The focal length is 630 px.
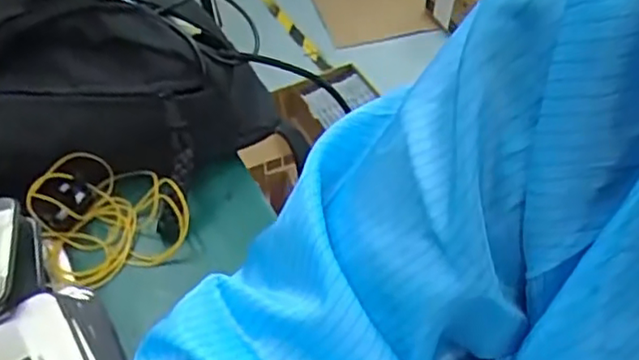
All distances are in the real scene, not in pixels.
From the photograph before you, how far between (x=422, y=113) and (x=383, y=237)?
0.171 ft

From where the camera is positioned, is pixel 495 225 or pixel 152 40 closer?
pixel 495 225

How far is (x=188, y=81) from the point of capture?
42.0 centimetres

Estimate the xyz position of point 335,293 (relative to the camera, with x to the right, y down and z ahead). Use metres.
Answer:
(0.006, 0.046, 0.255)

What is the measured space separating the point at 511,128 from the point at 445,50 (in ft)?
0.170

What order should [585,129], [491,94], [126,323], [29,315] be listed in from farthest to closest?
1. [126,323]
2. [29,315]
3. [491,94]
4. [585,129]

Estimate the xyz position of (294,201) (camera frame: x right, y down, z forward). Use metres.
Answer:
(-0.011, 0.010, 0.285)

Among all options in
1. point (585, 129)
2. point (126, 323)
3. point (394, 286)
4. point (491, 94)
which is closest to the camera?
point (585, 129)

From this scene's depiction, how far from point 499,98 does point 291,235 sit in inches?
4.34

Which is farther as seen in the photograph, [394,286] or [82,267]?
[82,267]

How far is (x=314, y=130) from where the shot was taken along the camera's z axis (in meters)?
1.217

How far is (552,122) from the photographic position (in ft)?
0.638

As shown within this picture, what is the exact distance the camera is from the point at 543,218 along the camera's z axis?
0.213m

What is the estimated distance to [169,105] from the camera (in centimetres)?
41.8

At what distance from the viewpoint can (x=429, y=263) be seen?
23.6cm

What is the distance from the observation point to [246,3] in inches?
62.10

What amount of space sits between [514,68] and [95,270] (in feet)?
0.998

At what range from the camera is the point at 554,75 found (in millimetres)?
191

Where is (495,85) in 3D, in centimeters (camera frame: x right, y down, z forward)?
(6.0, -3.2, 21.5)

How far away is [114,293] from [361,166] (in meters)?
0.220

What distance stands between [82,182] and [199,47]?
12.1 centimetres

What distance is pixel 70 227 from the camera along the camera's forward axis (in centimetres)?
41.9
